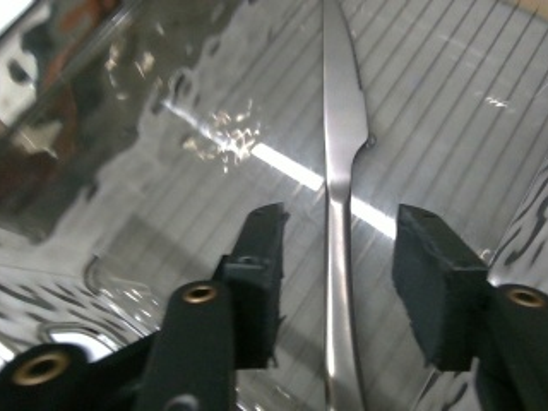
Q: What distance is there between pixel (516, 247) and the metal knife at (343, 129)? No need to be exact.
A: The distance separating pixel (516, 247) and the metal knife at (343, 129) is roughly 9cm.
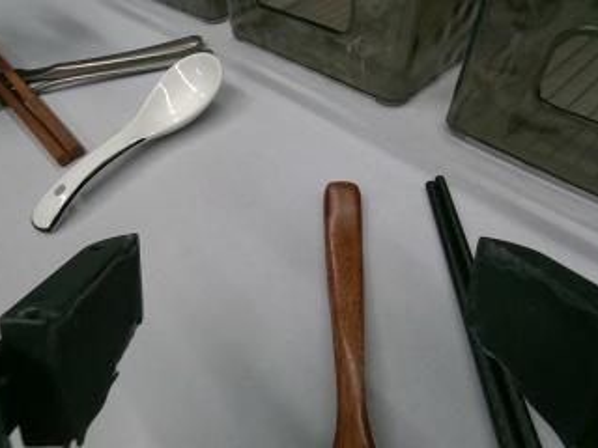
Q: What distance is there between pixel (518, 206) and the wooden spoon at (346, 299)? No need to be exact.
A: The distance separating pixel (518, 206) and the wooden spoon at (346, 299) is roughly 9cm.
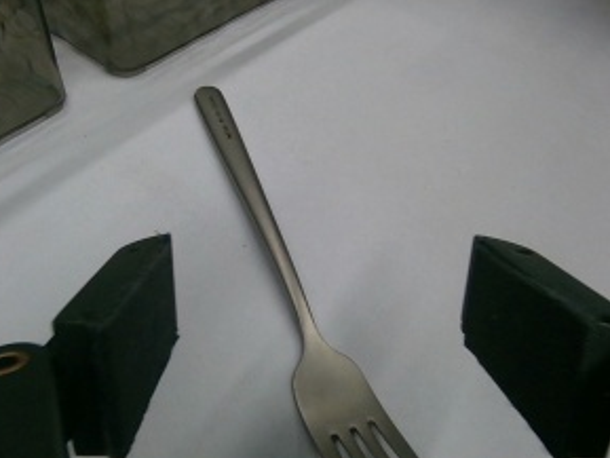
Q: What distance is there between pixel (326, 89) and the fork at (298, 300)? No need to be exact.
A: The distance separating pixel (326, 89) and the fork at (298, 300) is roughly 12cm.
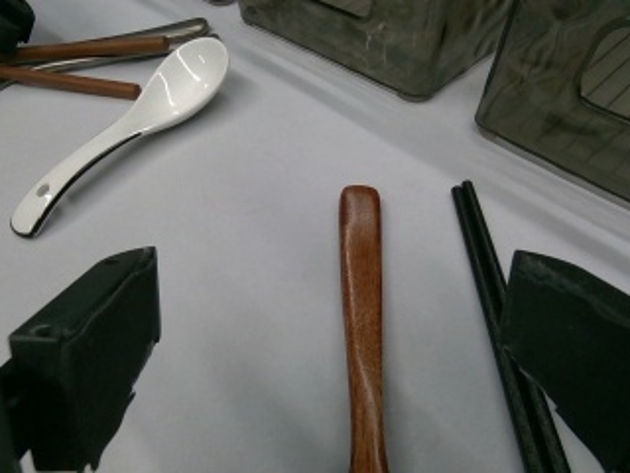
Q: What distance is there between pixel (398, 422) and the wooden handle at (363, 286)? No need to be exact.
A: The distance separating pixel (398, 422) and the wooden handle at (363, 286) is roughly 4cm.
